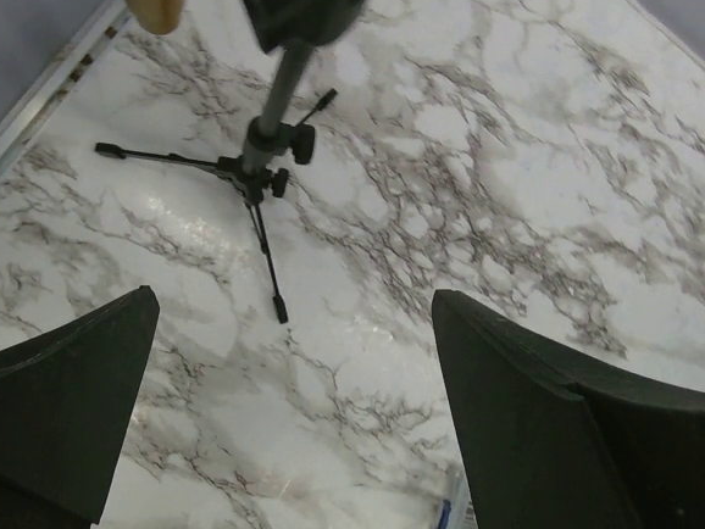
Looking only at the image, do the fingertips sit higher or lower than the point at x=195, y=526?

Higher.

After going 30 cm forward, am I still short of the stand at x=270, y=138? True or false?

False.

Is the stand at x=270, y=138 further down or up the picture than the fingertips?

Up.

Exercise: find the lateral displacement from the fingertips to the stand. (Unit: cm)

2.0 cm to the left.

